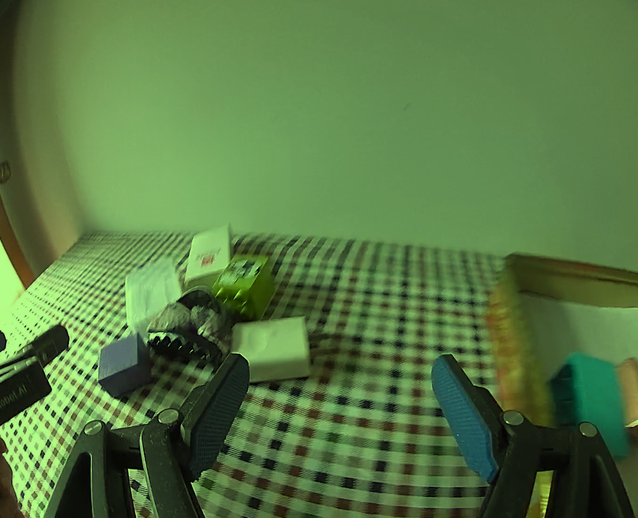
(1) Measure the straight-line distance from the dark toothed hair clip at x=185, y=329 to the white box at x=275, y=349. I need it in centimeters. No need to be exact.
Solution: My estimate is 6 cm.
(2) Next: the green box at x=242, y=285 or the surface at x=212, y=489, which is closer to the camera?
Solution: The surface at x=212, y=489 sits closer.
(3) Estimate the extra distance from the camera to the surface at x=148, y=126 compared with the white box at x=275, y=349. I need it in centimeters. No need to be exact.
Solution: 11 cm.
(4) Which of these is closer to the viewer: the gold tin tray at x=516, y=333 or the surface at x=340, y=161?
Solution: The gold tin tray at x=516, y=333 sits closer.
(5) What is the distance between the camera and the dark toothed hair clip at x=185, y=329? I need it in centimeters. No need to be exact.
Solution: Somewhere near 17 cm.
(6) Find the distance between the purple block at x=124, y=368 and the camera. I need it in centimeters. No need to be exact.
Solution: Roughly 15 cm.
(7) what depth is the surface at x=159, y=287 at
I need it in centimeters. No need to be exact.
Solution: About 23 cm from the camera.
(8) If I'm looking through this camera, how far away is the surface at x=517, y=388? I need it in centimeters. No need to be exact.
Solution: Close to 11 cm.
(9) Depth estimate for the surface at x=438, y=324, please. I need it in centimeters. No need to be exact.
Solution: Close to 19 cm.
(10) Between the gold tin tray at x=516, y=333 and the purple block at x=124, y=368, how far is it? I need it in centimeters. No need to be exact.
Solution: Approximately 24 cm.
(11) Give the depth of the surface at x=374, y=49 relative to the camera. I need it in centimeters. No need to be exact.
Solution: Close to 19 cm.
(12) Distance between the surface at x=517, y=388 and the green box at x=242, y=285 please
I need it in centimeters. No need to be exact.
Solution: About 18 cm, straight-line.
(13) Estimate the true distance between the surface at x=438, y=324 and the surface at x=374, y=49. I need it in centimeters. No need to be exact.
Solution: ~22 cm
